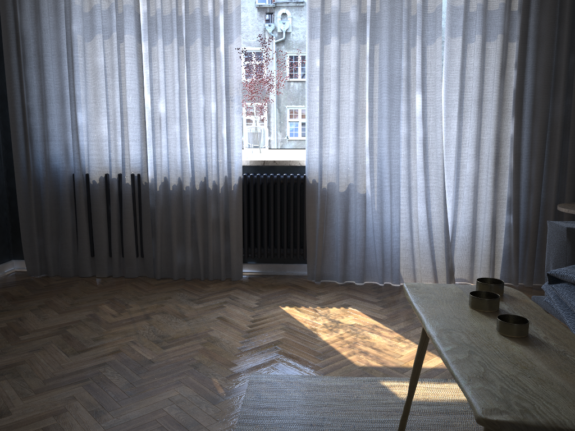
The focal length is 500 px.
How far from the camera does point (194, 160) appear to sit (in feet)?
11.0

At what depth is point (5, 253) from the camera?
146 inches

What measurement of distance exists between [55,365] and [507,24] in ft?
10.4

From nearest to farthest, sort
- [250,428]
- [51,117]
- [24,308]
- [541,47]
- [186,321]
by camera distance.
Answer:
[250,428] → [186,321] → [24,308] → [541,47] → [51,117]

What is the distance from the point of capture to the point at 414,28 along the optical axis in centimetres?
313

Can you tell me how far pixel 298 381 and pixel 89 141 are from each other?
2325mm

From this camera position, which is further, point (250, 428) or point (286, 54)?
point (286, 54)

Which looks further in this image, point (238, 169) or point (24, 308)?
point (238, 169)

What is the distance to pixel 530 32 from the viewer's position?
3120mm

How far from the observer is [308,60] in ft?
10.7

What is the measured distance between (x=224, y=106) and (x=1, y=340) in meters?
1.91

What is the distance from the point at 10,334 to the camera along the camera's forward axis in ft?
8.22

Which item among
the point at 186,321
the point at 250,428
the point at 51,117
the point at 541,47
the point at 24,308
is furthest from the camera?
the point at 51,117

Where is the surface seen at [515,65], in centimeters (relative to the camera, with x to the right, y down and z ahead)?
(146, -101, 319)

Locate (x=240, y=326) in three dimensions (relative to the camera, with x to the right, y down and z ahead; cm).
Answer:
(-25, 54, 261)

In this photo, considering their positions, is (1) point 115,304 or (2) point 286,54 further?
(2) point 286,54

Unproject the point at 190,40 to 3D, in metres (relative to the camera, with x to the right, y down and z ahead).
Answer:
(-0.63, -1.19, 3.24)

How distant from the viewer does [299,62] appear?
3.63 metres

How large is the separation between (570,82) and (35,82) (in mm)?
3522

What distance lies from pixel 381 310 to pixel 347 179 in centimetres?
94

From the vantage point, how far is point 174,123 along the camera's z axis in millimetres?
3353

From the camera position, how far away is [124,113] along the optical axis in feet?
11.0

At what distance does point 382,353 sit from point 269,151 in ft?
6.29
